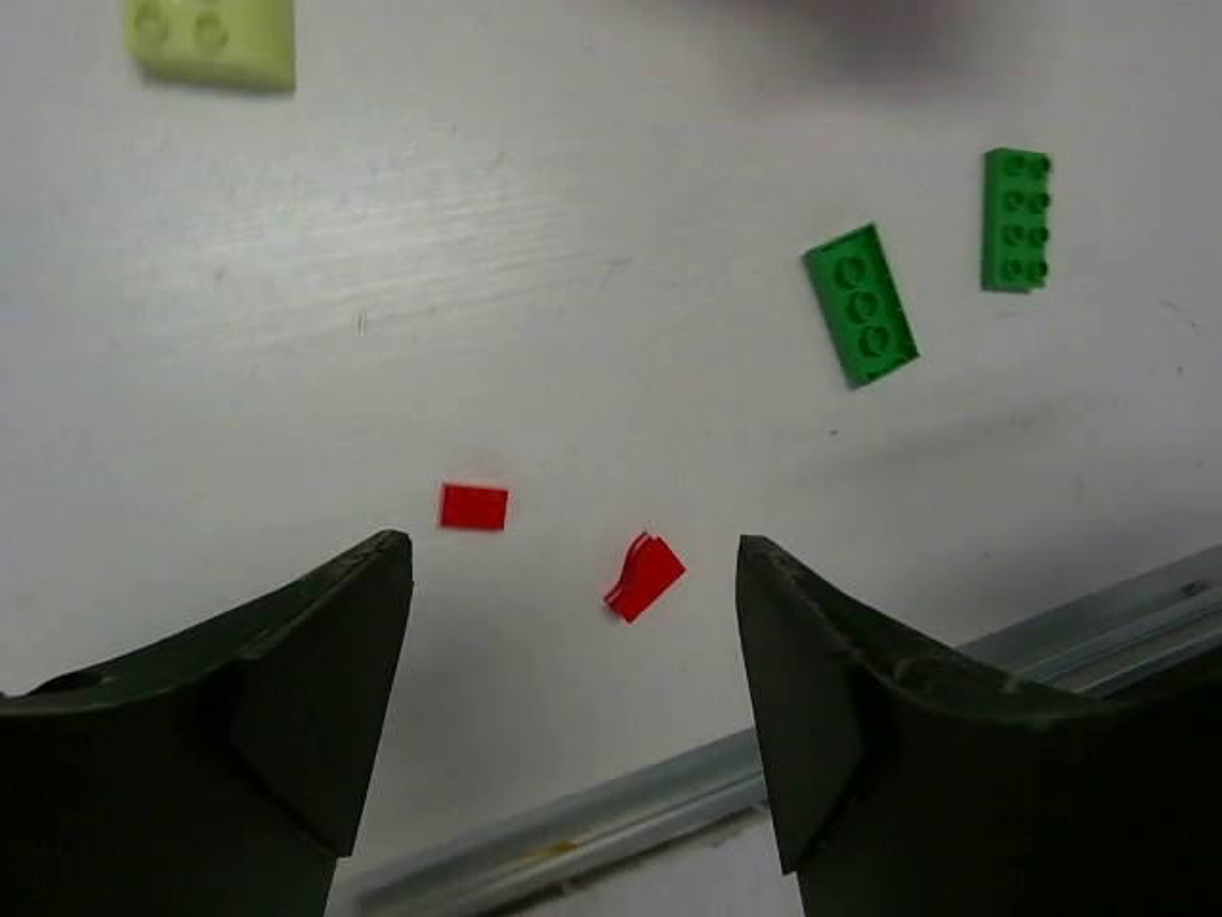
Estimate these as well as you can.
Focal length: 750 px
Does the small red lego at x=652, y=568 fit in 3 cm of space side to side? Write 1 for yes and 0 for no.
1
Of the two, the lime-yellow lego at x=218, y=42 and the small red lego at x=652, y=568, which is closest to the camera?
lime-yellow lego
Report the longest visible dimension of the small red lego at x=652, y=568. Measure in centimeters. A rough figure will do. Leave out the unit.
3
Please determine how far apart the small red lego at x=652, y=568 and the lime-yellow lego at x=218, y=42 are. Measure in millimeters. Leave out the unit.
232
